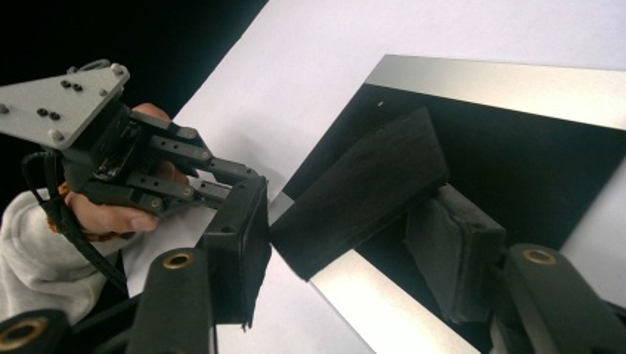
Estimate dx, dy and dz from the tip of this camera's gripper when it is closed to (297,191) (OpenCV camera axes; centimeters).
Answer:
(-1.9, 0.4, 11.3)

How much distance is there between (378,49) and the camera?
0.844ft

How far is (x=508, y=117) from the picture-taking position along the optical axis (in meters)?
0.159

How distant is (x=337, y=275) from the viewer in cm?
17.2

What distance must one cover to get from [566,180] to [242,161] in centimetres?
23.4

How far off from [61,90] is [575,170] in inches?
10.44

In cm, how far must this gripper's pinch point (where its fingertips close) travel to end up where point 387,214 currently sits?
3.3

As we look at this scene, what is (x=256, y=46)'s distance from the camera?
421mm

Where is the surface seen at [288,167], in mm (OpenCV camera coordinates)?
(-18, -7, 248)

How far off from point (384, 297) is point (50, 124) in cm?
20.5

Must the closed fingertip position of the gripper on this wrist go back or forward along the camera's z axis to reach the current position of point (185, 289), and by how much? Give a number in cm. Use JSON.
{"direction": "back", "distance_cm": 5.5}

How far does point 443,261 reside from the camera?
3.03 inches

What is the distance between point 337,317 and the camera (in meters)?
0.159

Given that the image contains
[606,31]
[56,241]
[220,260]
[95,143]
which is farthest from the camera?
[56,241]

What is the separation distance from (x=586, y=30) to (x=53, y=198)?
0.367 metres

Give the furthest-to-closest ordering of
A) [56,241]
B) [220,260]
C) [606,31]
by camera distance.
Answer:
[56,241], [606,31], [220,260]

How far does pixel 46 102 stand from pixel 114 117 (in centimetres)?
3.8

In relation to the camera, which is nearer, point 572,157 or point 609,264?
point 609,264

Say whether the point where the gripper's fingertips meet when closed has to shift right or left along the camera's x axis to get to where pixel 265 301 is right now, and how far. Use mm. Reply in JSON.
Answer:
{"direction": "left", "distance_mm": 37}

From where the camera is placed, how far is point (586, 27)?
160 mm

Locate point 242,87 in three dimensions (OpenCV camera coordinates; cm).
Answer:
(-8.2, -10.4, 37.6)

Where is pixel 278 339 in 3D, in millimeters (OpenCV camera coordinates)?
(-18, 88, 173)

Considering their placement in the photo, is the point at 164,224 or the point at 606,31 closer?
the point at 606,31

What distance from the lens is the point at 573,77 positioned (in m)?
0.150

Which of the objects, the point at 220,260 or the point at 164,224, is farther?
the point at 164,224

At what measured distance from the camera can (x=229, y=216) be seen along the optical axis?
77 millimetres

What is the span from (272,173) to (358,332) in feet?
0.465
